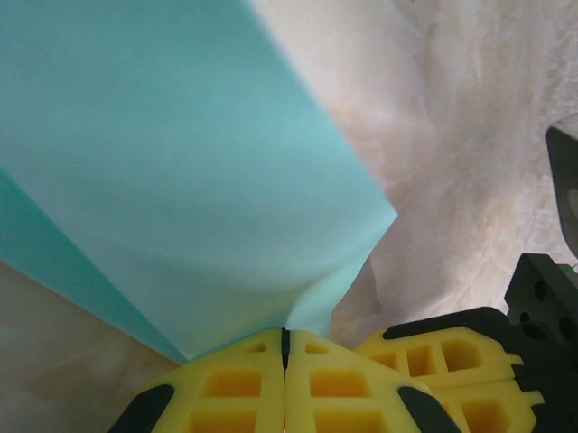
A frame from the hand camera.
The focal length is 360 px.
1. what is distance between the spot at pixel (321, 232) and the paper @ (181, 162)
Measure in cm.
4.5 centimeters
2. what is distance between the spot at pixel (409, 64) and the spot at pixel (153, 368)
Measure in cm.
12.4 centimeters
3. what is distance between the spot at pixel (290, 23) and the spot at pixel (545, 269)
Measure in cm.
11.7 centimeters
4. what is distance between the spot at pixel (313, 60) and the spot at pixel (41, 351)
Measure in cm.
8.9 centimeters
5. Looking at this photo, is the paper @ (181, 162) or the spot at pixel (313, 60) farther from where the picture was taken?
the spot at pixel (313, 60)
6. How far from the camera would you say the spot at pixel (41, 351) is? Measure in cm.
6.3 centimeters
